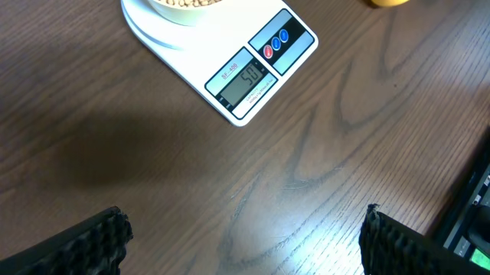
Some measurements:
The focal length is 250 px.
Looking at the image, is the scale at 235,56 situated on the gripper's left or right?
Left.
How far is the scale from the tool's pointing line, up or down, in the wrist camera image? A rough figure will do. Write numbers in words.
Up: thirty-two millimetres.
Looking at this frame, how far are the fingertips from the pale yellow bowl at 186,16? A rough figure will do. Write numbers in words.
Two hundred fourteen millimetres.
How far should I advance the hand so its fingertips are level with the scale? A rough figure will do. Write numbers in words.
Two hundred twenty millimetres.
